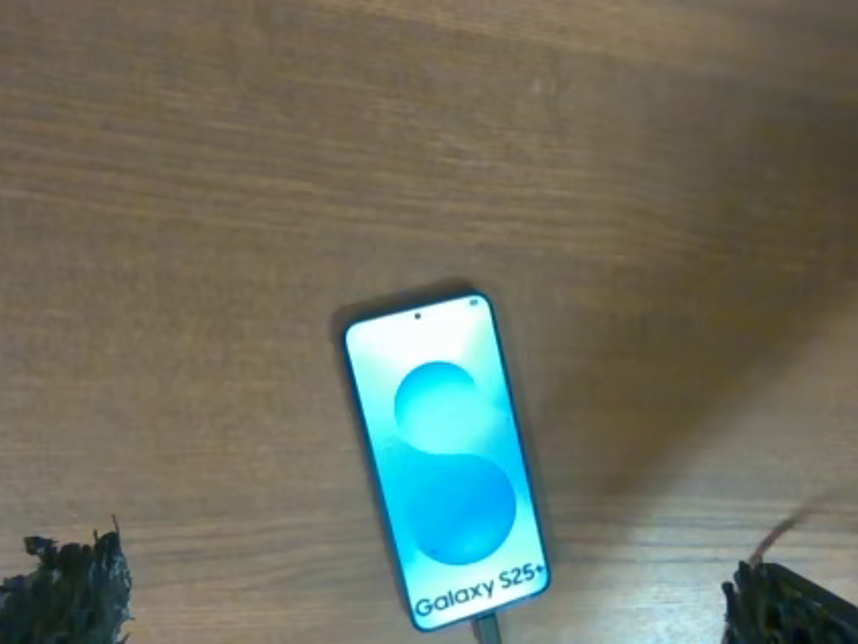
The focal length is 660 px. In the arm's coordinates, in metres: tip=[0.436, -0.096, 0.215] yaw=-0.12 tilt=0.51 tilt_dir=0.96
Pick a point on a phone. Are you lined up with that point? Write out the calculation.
Phone: at (425, 359)
Where the gripper would land: (319, 425)
Gap right in the picture ≈ 0.050 m
Gap up in the picture ≈ 0.031 m
Picture right, in the arm's axes = (cos(yaw), sin(yaw)) = (cos(-0.12), sin(-0.12)) = (0.993, -0.120)
Picture up, in the arm's axes = (-sin(yaw), cos(yaw)) = (0.120, 0.993)
Move = gap right × picture right + gap up × picture up = 0.050 × (0.993, -0.120) + 0.031 × (0.120, 0.993) = (0.053, 0.025) m
Target = tip + move = (0.436, -0.096) + (0.053, 0.025) = (0.489, -0.071) m
Distance to move = √(0.053² + 0.025²) = 0.059 m
Lined up (within 0.02 m)? 0.059 ≥ 0.02, so no
